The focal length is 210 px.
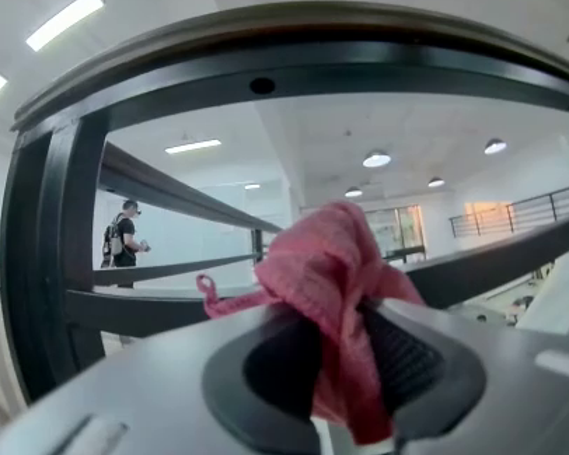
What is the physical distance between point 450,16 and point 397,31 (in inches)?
2.83

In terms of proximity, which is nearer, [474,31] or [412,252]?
[474,31]

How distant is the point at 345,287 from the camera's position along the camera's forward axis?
107 mm

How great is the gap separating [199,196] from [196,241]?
4.278 meters

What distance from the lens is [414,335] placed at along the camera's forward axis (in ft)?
0.232

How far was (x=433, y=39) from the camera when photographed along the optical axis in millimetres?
102

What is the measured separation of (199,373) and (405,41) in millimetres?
230

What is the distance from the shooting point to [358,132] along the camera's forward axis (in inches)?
145.70

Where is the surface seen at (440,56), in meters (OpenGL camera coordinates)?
(0.126, 0.143, -0.109)

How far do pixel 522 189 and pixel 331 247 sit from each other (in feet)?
21.519

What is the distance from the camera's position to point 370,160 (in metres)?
3.273

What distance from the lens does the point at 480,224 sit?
15.503ft

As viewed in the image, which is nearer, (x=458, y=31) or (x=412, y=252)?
(x=458, y=31)

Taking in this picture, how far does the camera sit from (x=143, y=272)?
1.525 ft

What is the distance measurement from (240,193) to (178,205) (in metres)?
4.328

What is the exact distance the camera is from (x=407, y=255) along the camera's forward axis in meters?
6.820

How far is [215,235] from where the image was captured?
4609mm

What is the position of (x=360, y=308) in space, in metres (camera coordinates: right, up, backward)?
(0.040, -0.045, -0.108)

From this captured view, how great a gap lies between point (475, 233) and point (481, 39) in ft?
24.519

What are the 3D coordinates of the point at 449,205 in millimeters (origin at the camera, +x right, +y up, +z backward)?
(5699, 626, -5930)
